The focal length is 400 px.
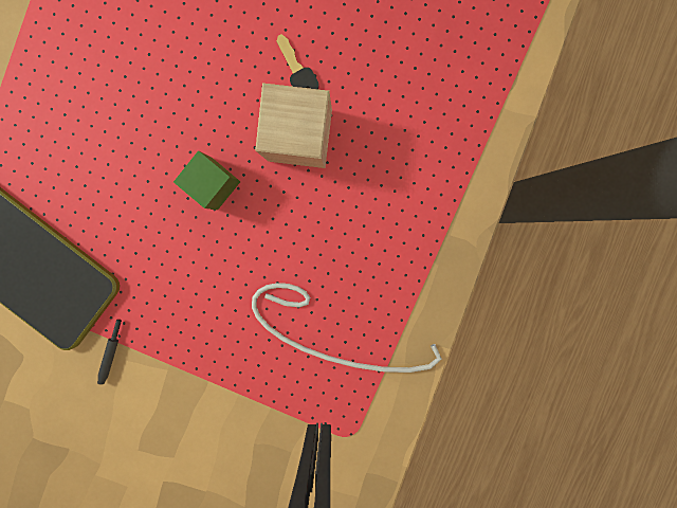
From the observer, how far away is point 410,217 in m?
0.318

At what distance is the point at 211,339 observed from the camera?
33.0 centimetres

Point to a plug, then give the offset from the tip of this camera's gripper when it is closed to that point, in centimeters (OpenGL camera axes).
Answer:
(109, 355), offset (-18.1, -1.3, -16.7)

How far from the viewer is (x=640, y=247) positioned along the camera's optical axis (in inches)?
40.25

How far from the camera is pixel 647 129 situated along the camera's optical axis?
1.002m

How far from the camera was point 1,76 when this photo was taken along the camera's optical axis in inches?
12.63

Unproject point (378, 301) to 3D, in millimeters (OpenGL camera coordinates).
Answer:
(32, -38, -324)

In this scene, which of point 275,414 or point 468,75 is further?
point 275,414

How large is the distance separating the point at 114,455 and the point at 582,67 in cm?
122.3

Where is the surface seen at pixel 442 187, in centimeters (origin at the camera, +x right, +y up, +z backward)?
(8.3, 5.3, -31.6)

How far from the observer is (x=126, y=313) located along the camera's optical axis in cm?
33.0

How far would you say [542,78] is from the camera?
0.309 metres

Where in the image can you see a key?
(296,68)

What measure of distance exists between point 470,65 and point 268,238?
210 millimetres

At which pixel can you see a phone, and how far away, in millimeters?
(49,277), 321 millimeters

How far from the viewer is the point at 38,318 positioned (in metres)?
0.324

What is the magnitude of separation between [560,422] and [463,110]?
105.8cm

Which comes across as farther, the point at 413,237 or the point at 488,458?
the point at 488,458

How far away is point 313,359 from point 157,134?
0.223 meters

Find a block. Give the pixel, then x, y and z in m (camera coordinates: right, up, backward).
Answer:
(294, 125), at (-0.030, 0.088, -0.271)

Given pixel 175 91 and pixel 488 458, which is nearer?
pixel 175 91

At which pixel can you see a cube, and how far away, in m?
(206, 181), 0.291 m
